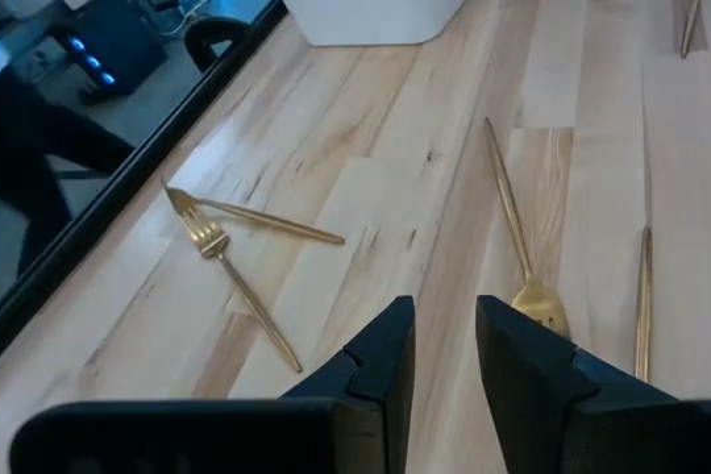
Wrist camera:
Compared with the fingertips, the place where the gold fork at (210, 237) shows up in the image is higher.
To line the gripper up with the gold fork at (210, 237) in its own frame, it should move 17.0 cm to the left and 6.0 cm down.
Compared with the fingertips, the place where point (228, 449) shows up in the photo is lower.
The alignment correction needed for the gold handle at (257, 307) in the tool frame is 11.0 cm to the left and 8.3 cm down.
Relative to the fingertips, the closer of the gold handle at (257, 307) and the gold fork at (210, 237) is the gold handle.
